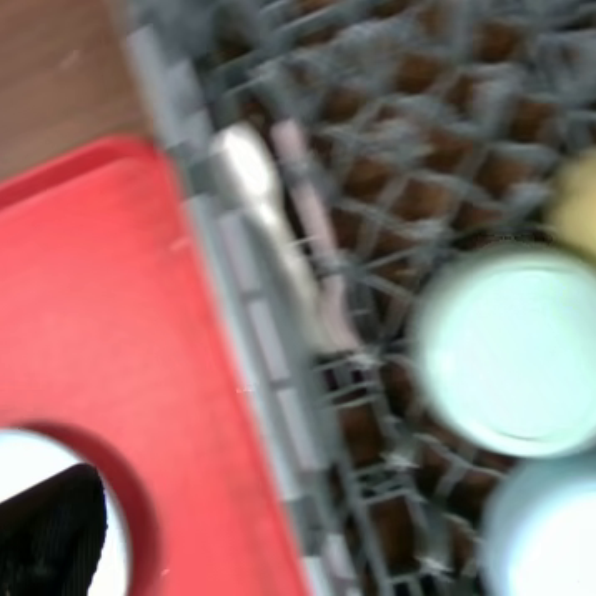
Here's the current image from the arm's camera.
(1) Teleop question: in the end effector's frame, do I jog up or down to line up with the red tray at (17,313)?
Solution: down
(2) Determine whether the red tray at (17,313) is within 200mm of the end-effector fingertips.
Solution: no
